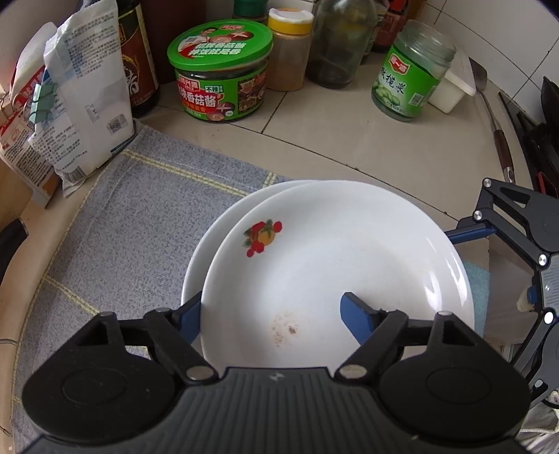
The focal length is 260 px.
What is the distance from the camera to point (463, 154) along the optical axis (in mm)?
292

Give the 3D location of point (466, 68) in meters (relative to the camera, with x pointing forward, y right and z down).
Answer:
(0.272, 0.310, -0.271)

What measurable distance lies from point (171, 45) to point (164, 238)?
192 millimetres

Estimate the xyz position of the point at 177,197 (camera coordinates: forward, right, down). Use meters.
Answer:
(0.214, -0.086, -0.032)

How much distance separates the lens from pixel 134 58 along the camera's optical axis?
0.589ft

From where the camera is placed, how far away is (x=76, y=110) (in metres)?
0.155

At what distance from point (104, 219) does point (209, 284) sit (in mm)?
146

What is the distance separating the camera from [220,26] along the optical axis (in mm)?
205

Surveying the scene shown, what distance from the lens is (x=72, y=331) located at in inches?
6.34

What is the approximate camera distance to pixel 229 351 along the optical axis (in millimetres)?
126

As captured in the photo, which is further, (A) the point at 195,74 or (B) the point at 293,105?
(B) the point at 293,105

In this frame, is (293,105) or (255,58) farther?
(293,105)

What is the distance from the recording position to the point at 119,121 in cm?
19.6

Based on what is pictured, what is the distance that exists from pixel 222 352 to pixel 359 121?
27.9cm

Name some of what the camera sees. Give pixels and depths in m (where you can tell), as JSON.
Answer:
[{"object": "yellow-capped spice jar", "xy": [290, 49], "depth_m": 0.228}, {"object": "white plate", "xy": [335, 265], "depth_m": 0.164}, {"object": "green-lidded sauce jar", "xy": [220, 70], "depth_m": 0.187}, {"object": "spatula", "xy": [496, 119]}, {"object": "grey-blue checked cloth", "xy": [133, 217], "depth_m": 0.204}, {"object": "green-labelled glass jar", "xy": [409, 73]}]

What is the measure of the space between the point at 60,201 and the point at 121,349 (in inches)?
9.40

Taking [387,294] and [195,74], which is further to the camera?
[195,74]

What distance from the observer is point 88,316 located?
169 millimetres
